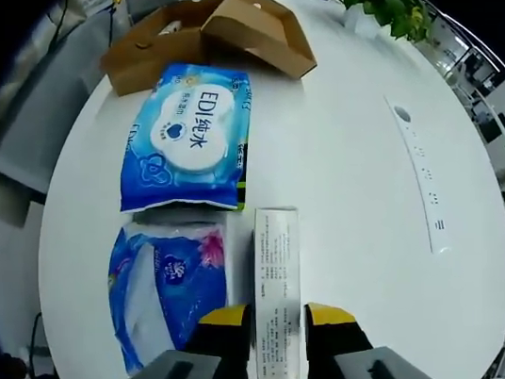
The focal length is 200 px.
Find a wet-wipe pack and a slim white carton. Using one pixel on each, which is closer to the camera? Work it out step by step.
Wet-wipe pack: at (189, 137), depth ≈ 14.9 cm
Slim white carton: at (276, 287), depth ≈ 11.3 cm
Depths: 11.3 < 14.9
Closer: slim white carton
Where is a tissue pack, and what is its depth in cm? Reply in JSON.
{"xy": [168, 283], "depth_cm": 10.7}
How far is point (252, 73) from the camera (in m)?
0.24
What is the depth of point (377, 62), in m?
0.34
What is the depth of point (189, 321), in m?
0.10
